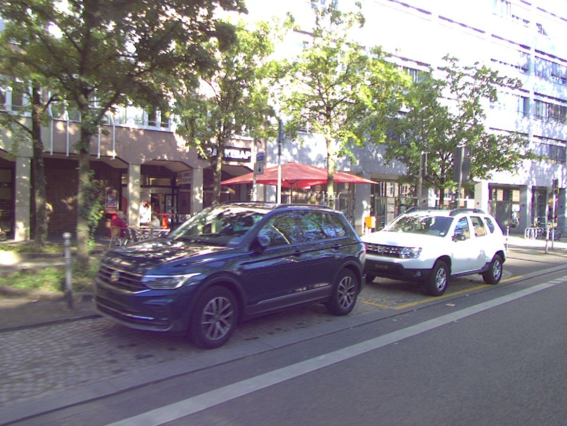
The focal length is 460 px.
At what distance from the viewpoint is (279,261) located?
5.88m

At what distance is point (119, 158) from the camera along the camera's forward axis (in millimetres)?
19674

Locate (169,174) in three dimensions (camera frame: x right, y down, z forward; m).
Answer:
(-6.09, -1.97, 24.06)

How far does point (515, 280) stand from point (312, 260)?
739cm

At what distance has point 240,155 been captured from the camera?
22.8 metres

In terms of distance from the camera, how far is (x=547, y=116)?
133 feet

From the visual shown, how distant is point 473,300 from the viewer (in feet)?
28.9

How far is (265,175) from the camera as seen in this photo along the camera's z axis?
17.2m

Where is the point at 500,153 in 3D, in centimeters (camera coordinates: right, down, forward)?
(1026, -274, 2388)

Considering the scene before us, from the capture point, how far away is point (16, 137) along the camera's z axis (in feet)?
44.8

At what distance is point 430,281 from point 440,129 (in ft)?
53.5

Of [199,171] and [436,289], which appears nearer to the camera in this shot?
[436,289]

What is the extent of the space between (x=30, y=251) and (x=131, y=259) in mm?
8878

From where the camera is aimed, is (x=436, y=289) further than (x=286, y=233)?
Yes

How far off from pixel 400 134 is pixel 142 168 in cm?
1371

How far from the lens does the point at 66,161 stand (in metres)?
20.1

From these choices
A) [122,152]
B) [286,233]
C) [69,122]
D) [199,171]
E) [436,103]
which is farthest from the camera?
[436,103]

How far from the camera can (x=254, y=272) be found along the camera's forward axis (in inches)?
219

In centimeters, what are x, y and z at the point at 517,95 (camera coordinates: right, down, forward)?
(1761, -859, 3820)

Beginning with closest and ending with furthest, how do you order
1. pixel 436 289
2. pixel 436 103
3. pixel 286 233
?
pixel 286 233 < pixel 436 289 < pixel 436 103

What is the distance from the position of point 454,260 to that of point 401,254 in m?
1.26

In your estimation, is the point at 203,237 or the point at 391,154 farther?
the point at 391,154

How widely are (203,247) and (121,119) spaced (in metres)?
16.7
